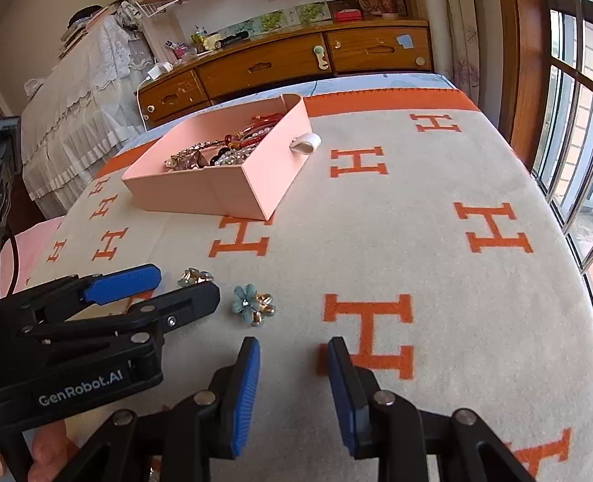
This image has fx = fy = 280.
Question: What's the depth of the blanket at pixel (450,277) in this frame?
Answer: 13.3 cm.

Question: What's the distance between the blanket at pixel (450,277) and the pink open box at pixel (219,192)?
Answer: 16.2 cm.

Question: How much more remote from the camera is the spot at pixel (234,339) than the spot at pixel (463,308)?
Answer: 2.3 cm.

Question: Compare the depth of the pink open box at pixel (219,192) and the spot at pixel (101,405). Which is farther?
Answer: The pink open box at pixel (219,192).

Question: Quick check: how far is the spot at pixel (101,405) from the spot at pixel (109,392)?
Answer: 0.7 cm.

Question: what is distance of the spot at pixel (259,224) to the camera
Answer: 20.0 cm.

